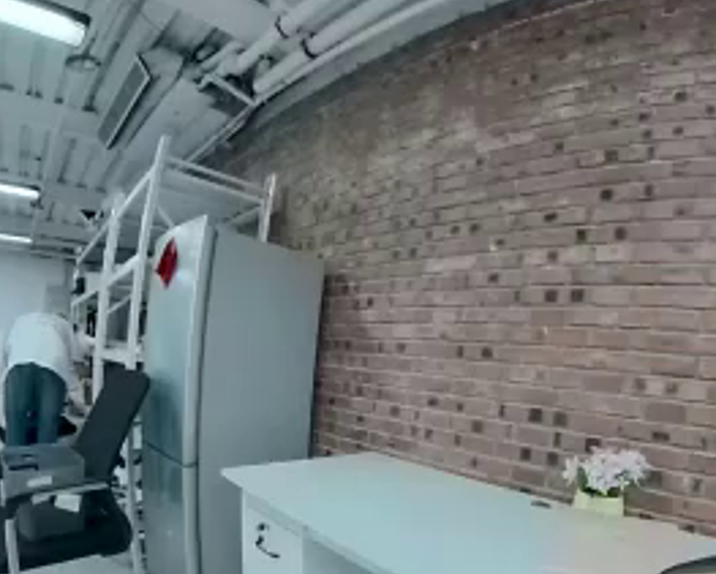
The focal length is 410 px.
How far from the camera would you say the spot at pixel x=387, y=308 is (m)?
About 1.548 meters.

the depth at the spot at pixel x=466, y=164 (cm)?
It's about 142.9 centimeters away.

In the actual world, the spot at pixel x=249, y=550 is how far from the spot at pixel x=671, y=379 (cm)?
My estimate is 121.5 centimeters.

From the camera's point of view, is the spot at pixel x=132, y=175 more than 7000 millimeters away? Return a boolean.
false

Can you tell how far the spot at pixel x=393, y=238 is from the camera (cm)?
It's roughly 161.2 centimeters from the lens.

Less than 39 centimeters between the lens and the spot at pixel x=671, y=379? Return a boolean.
false

